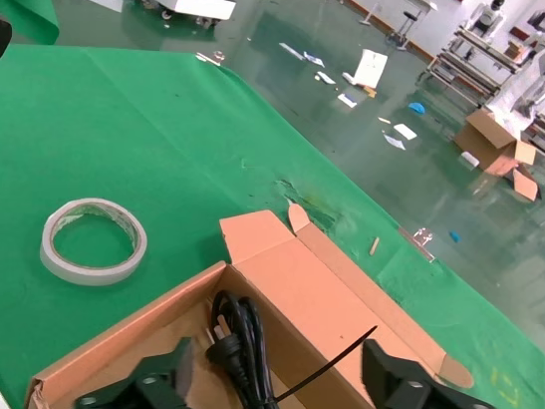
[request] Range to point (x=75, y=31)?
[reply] Roughly 211.4cm from the viewpoint.
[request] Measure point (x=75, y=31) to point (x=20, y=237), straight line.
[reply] Roughly 222.9cm.
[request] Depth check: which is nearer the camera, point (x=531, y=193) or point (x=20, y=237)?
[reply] Point (x=20, y=237), by the look of it.
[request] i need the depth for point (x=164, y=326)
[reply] Close to 33.4cm.
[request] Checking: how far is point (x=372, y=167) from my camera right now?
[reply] Its depth is about 286.8cm.
